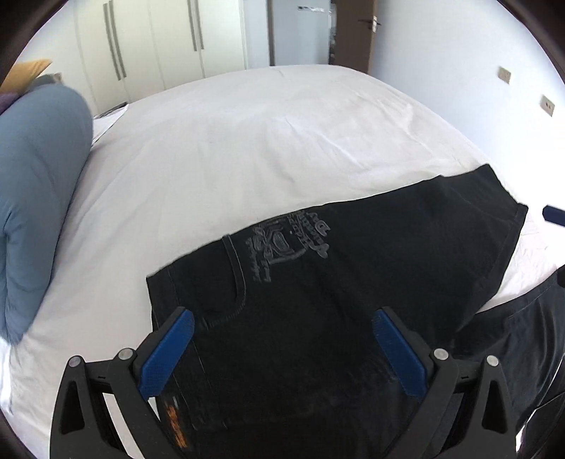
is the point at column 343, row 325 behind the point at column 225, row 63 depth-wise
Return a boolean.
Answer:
False
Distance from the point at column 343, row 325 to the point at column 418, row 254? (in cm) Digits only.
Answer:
12.1
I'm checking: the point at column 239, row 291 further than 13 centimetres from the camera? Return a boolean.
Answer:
True
